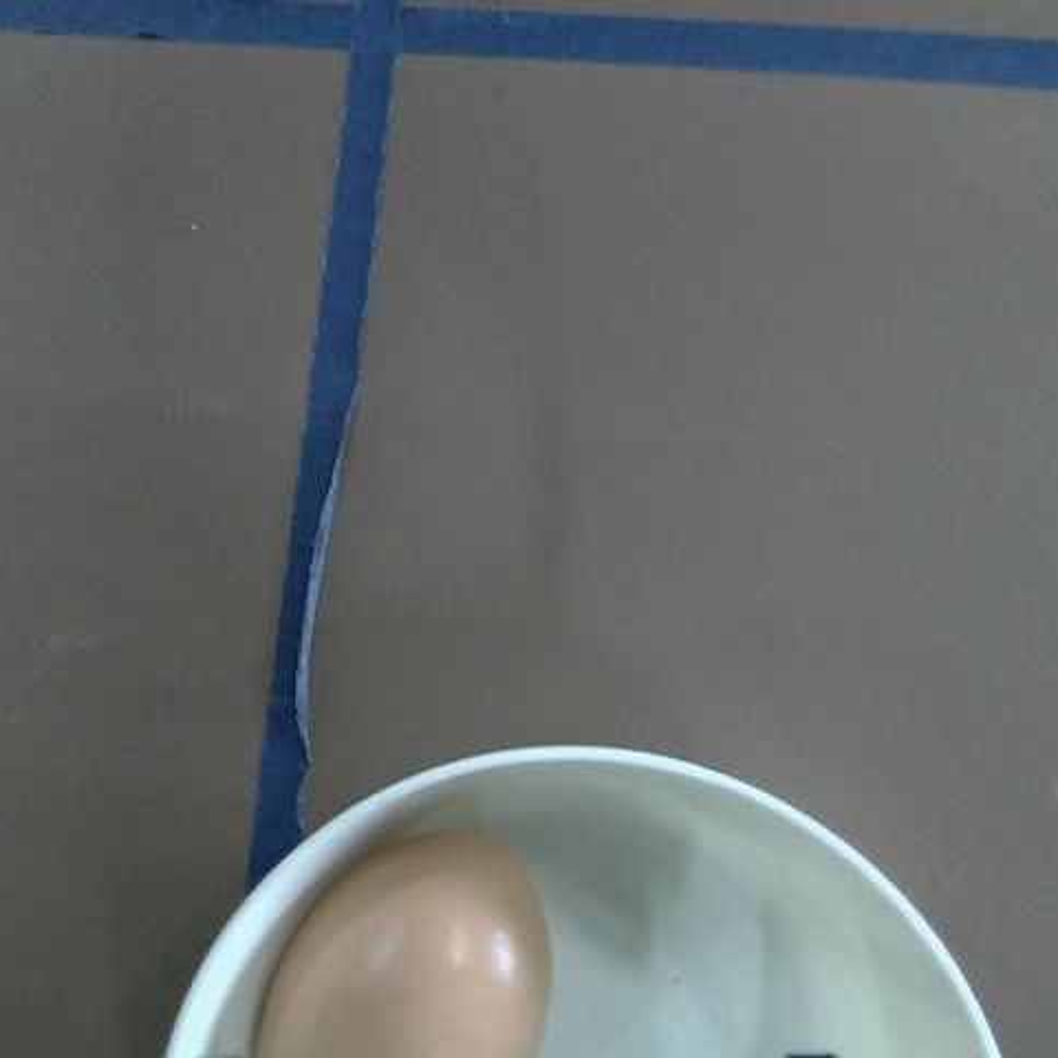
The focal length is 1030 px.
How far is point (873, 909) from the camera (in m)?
0.158
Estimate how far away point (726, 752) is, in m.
0.191
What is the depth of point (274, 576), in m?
0.202
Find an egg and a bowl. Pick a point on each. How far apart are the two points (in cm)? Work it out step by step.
Egg: at (422, 957), depth ≈ 15.9 cm
Bowl: at (726, 931), depth ≈ 17.7 cm
Offset across the image ≈ 5.2 cm
Depth offset = 17.7 - 15.9 = 1.8 cm
Distance = √(offset across the image² + depth offset²) = √(5.2² + 1.8²) = 5.5 cm
